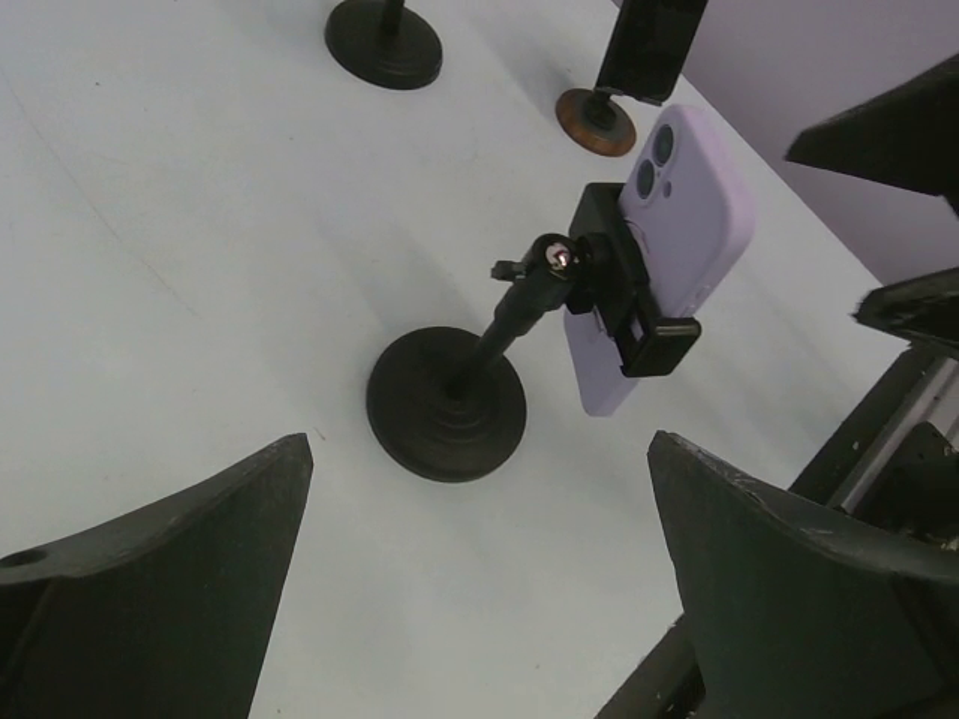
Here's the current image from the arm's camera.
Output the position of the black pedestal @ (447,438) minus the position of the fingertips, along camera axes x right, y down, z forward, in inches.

-0.9, 1.2, 9.4

